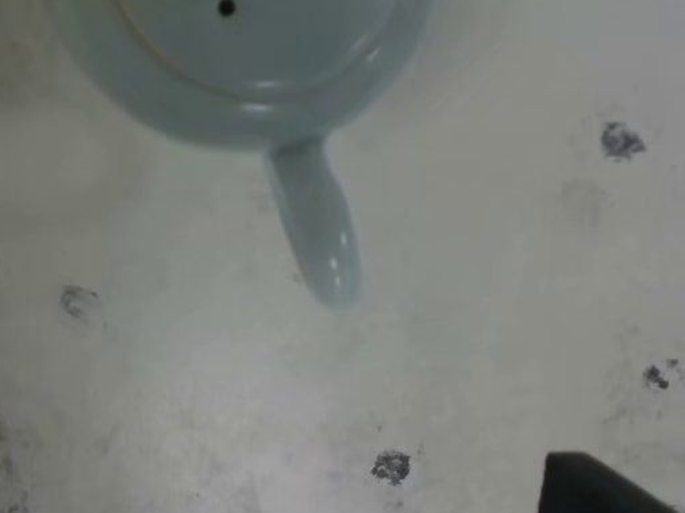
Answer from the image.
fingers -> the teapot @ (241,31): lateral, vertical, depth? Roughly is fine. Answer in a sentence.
To bring the fingertips to the teapot @ (241,31), the gripper must move 1 cm left, 6 cm up and 3 cm forward.
